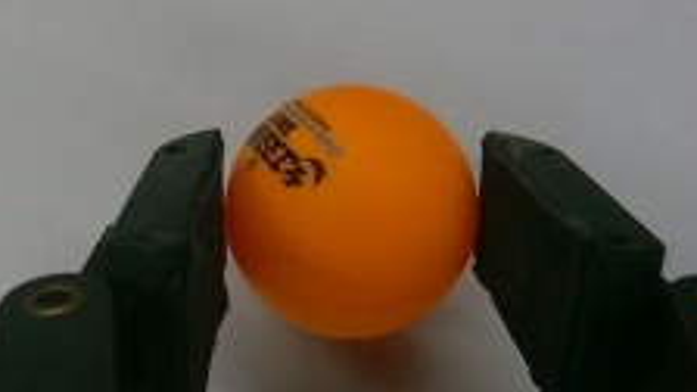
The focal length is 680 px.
Operator: I'm about to grab the orange ball. How wide is it?
A) 0.032 m
B) 0.067 m
Robot: A)
Operator: Need depth of the orange ball from the camera.
A) 0.081 m
B) 0.053 m
Robot: A)
